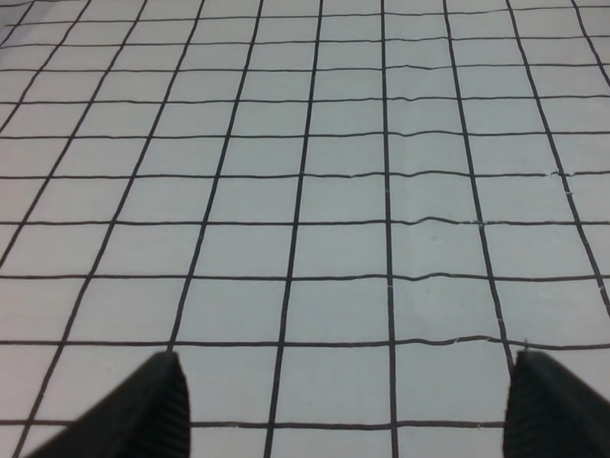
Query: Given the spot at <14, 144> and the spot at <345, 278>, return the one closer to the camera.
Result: spot at <345, 278>
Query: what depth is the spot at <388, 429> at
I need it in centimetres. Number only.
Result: 26.5
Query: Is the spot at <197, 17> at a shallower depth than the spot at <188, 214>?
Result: No
